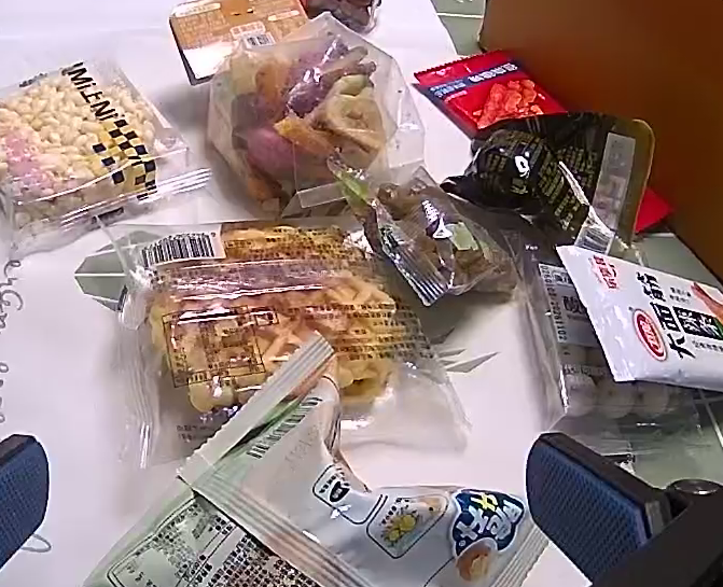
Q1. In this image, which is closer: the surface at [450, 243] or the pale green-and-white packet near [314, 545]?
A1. the pale green-and-white packet near [314, 545]

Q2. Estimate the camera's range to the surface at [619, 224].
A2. approximately 35.2 cm

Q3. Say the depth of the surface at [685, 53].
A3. approximately 34.6 cm

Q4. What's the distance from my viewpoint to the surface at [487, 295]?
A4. approximately 33.9 cm

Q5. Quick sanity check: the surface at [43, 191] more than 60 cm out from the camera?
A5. no

